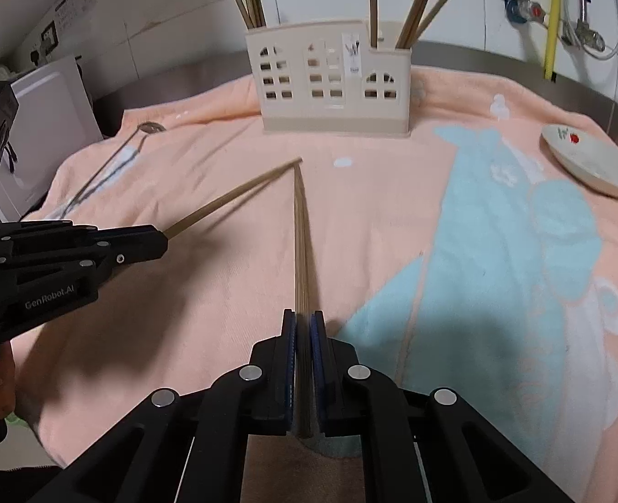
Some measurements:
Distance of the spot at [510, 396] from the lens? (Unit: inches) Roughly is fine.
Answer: 4 in
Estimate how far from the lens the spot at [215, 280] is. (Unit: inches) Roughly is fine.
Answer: 7 in
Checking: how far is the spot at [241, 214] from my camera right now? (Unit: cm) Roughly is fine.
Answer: 22 cm
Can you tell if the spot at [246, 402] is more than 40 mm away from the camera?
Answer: Yes
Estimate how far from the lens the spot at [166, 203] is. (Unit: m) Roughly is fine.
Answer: 0.25 m
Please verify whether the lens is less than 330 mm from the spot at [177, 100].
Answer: No
